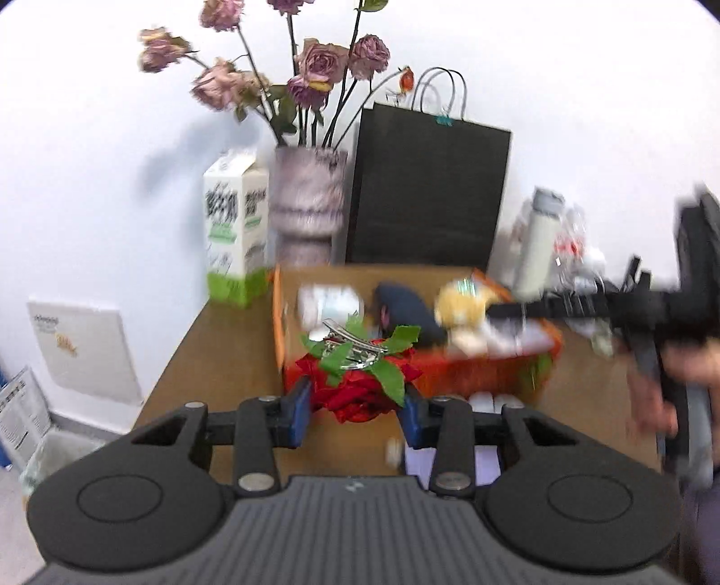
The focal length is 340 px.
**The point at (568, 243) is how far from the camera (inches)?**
The depth is 25.6 inches.

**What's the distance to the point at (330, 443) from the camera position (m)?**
0.287 meters from the camera.

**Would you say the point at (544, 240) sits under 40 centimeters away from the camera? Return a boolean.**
false

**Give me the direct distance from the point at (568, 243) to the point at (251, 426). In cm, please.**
roughly 78.3 centimeters

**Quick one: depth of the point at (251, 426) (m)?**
Estimated at 0.083 meters.

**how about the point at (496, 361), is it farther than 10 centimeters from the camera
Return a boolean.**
true

